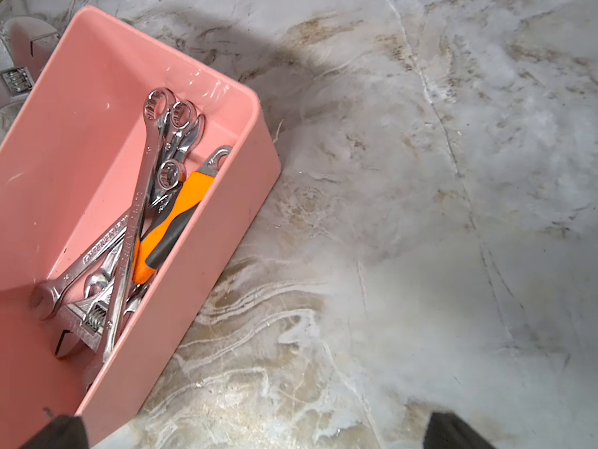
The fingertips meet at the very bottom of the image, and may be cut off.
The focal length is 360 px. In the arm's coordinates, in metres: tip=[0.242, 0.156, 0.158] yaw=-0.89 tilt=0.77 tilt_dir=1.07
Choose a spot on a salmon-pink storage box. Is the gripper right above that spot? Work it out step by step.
Salmon-pink storage box: at (59, 182)
Going straight down, the gripper lands at: (338, 367)
Error right in the picture: about -0.204 m
Error up in the picture: about 0.124 m
Picture right, in the arm's axes = (cos(yaw), sin(yaw)) = (cos(-0.89), sin(-0.89)) = (0.629, -0.777)
Picture up, in the arm's axes = (-sin(yaw), cos(yaw)) = (0.777, 0.629)
Move = error right * picture right + error up * picture up = -0.204 * (0.629, -0.777) + 0.124 * (0.777, 0.629) = (-0.032, 0.237) m
Goal = tip + move = (0.242, 0.156) + (-0.032, 0.237) = (0.210, 0.393) m
Distance to move = sqrt((-0.032)^2 + 0.237^2) = 0.239 m
Lined up (within 0.02 m)? 0.239 >= 0.02, so no
